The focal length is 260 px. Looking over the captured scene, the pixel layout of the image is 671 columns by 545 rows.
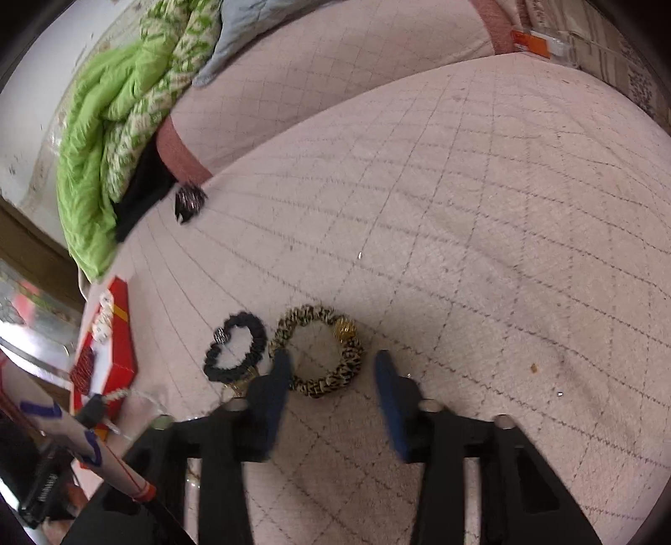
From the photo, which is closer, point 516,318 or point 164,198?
point 516,318

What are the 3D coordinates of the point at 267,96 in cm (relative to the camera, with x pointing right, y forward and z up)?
(-10.9, 34.0, 33.1)

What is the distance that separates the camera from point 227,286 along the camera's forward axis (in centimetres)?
22.3

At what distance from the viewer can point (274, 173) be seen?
11.22 inches

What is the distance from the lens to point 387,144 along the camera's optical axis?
21.8 centimetres

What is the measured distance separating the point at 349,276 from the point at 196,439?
131 millimetres

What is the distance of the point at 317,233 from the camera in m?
0.20

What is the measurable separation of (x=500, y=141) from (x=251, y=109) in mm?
392

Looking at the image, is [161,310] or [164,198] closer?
[161,310]

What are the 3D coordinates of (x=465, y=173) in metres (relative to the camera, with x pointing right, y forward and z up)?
(0.102, 0.162, 0.088)

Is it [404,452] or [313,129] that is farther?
[313,129]

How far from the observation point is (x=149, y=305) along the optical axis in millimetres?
293

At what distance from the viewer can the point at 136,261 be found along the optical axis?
403mm

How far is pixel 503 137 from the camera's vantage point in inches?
6.27

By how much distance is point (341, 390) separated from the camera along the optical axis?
13.6 cm

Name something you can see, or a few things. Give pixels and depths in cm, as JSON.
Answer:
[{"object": "black scrunchie", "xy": [237, 353], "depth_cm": 18.2}, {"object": "leopard-print scrunchie", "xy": [321, 351], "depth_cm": 15.3}]

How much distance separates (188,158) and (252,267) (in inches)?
14.63

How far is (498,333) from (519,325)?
0.043ft
